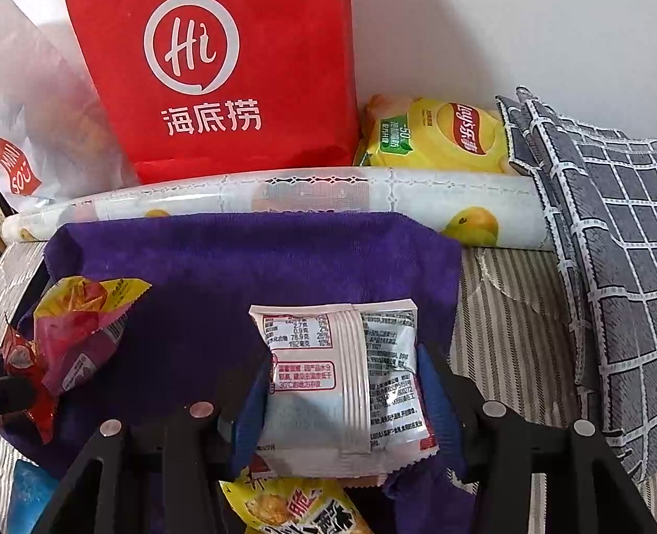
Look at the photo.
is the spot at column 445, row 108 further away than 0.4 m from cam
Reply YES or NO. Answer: NO
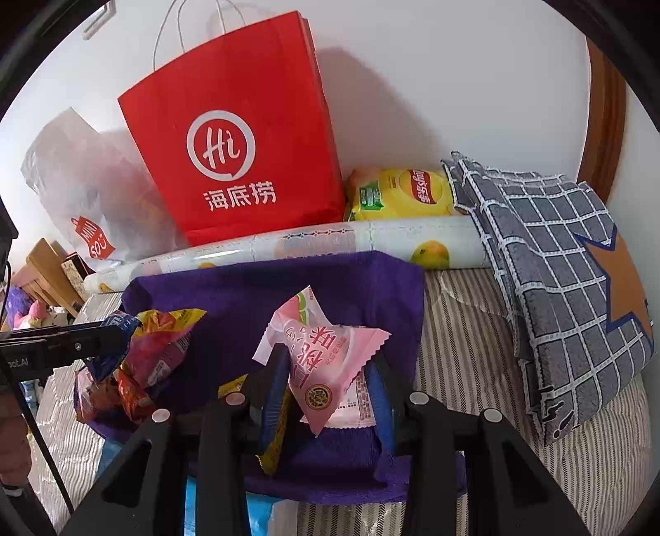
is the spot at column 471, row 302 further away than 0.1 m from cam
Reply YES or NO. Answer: YES
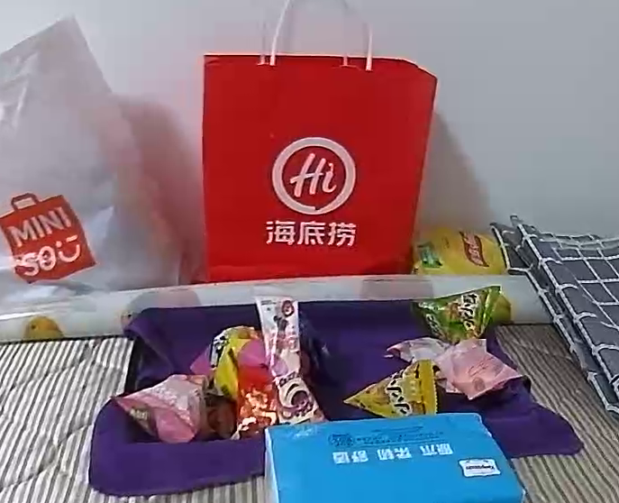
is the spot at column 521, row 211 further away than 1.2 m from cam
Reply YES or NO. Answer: NO
